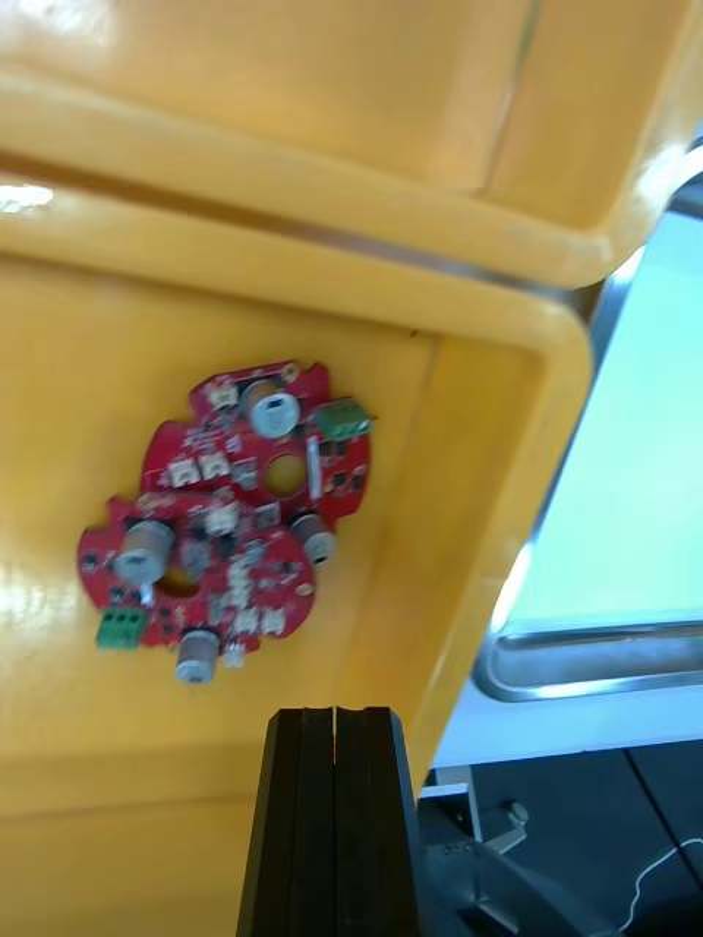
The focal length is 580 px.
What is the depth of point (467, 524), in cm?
19.9
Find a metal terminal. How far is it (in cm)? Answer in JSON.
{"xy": [196, 655], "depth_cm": 22.9}
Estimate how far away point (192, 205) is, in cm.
13.6
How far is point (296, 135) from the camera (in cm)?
18.2
